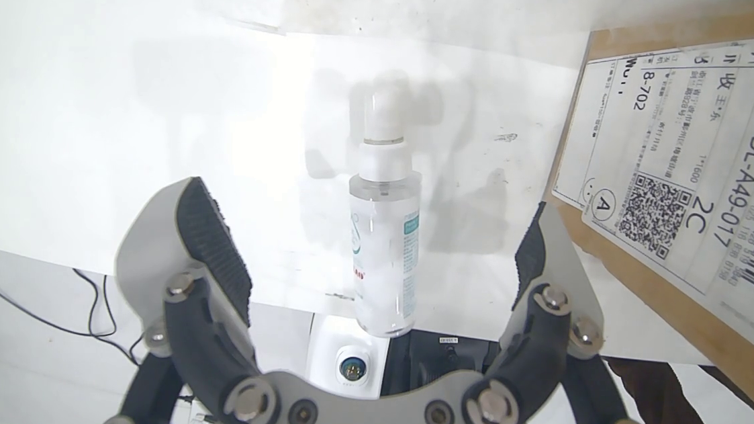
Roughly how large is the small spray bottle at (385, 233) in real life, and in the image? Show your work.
True size ≈ 14.6 cm
Endpoints: (385, 85), (385, 336)
Size in pixels = 336 − 85 = 251 px
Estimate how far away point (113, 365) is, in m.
1.025
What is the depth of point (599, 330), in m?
0.080
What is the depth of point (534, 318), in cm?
7.9
